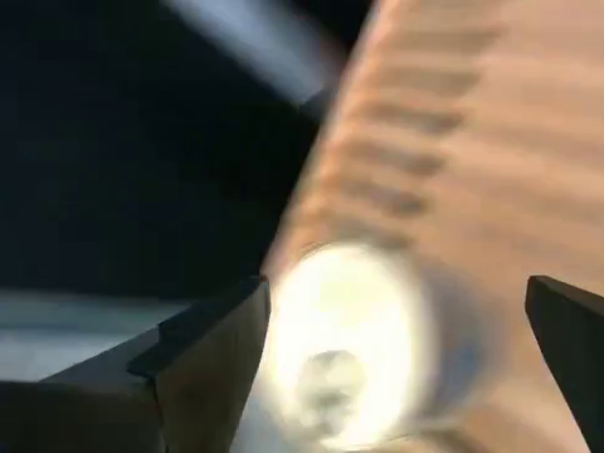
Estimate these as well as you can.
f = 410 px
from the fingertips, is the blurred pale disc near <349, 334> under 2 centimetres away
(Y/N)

N

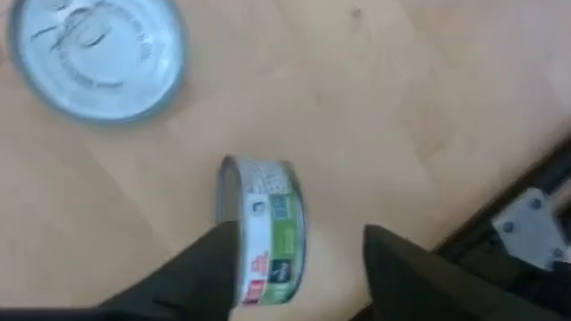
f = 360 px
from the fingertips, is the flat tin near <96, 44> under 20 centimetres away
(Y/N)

Y

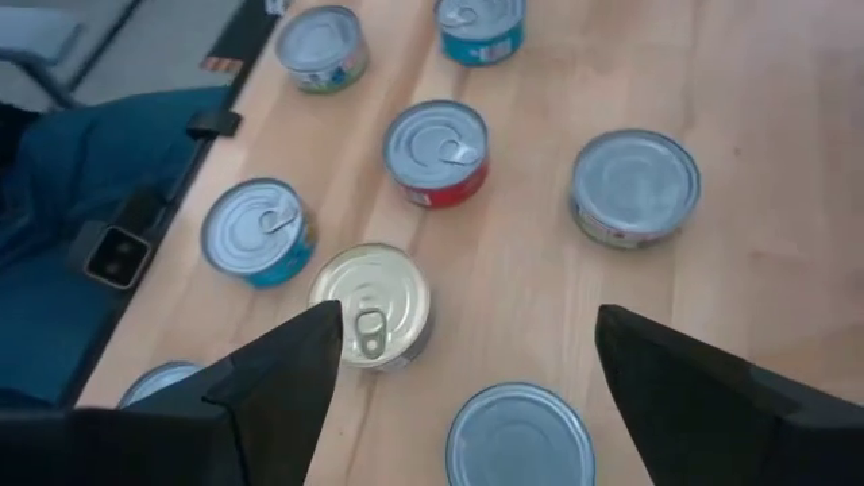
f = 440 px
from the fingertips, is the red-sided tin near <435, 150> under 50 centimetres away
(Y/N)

Y

